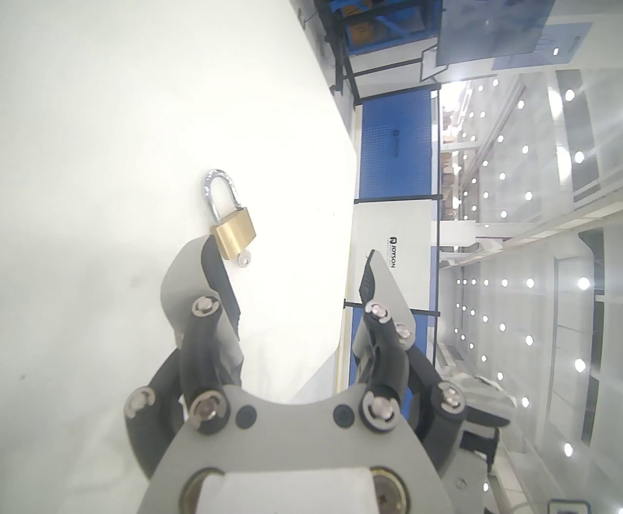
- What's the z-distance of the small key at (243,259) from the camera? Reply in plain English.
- Measured from the camera, the small key at (243,259) is 0.245 m away.
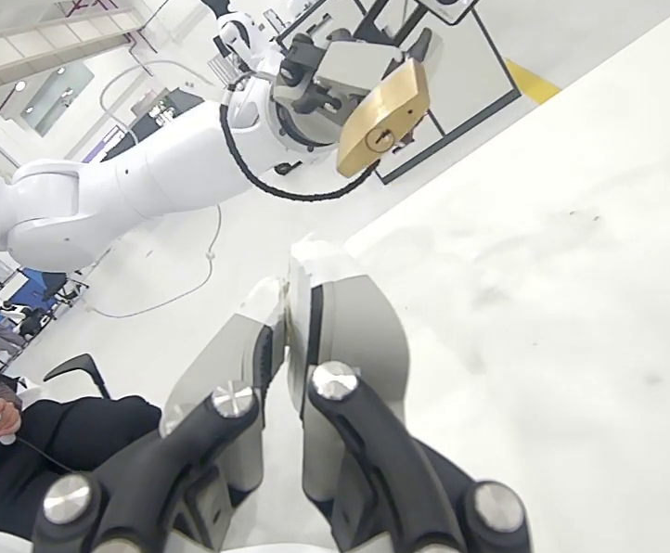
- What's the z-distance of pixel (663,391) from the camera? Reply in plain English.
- Measured from the camera, pixel (663,391) is 0.251 m away.
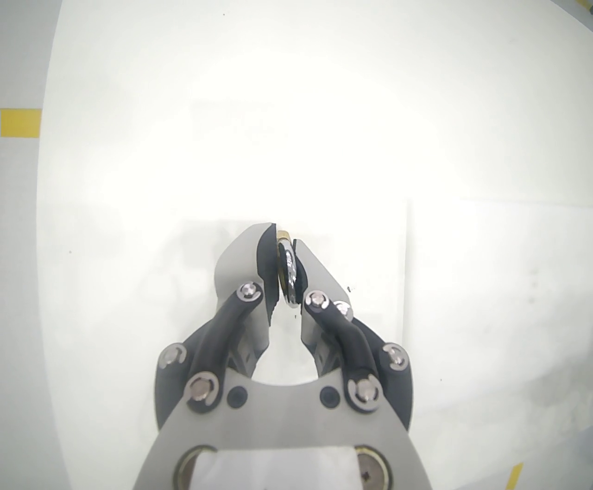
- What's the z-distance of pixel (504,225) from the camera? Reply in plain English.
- Measured from the camera, pixel (504,225) is 0.628 m away.
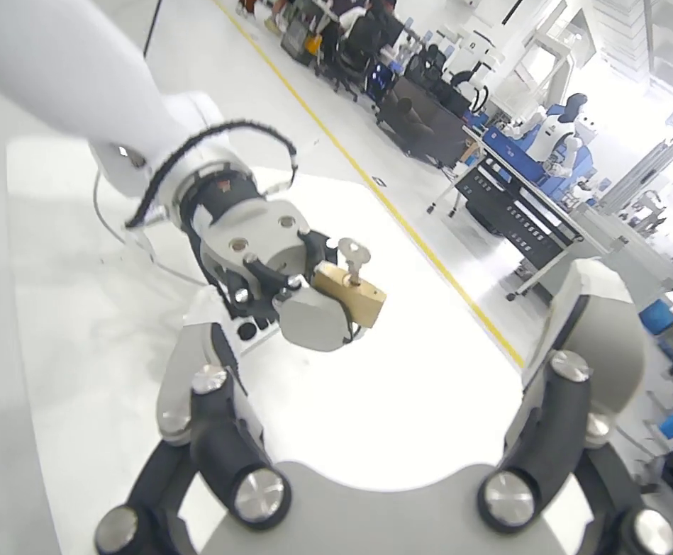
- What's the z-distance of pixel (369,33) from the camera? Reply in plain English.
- Measured from the camera, pixel (369,33) is 3.923 m away.
